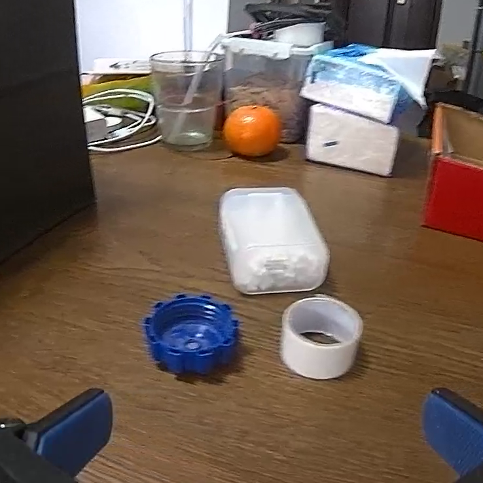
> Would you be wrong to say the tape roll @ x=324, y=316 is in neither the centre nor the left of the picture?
no
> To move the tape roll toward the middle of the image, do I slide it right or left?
left
